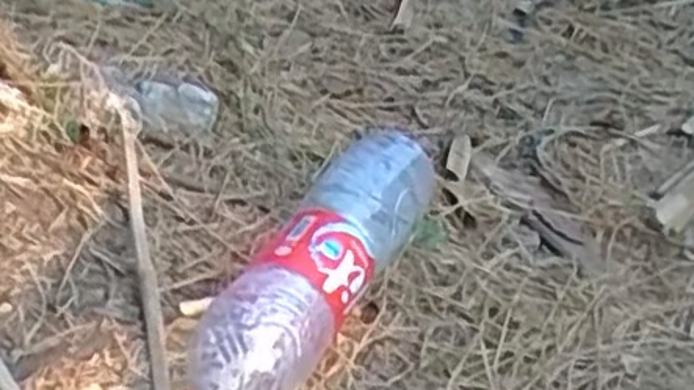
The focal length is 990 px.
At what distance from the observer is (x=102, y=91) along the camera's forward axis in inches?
36.34

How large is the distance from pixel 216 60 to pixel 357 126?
16.5 centimetres

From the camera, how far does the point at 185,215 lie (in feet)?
2.80

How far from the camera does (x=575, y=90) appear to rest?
107.4 centimetres

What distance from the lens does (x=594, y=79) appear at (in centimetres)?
109.5

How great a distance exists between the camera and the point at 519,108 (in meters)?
1.05

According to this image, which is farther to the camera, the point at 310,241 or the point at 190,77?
the point at 190,77

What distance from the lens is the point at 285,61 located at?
3.598 ft

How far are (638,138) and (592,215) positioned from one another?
0.15m

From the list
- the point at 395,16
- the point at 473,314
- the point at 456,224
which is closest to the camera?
the point at 473,314

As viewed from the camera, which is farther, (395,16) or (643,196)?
(395,16)

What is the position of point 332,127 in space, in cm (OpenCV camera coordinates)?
(-1.4, -6.7, 98.5)

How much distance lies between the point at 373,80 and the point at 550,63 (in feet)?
0.68

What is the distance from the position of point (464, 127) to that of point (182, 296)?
1.251ft

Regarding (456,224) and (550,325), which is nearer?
(550,325)

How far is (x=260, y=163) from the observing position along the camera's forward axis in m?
0.93

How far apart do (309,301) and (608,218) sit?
0.34 metres

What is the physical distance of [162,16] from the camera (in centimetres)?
110.4

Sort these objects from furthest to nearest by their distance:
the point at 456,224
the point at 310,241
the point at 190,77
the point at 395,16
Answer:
the point at 395,16
the point at 190,77
the point at 456,224
the point at 310,241

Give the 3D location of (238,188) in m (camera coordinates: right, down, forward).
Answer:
(-0.097, -0.006, 0.900)

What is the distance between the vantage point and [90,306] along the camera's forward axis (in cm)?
76.0

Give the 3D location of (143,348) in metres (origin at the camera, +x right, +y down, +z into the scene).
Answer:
(-0.145, 0.110, 0.715)

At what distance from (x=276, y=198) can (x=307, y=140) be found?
85 millimetres
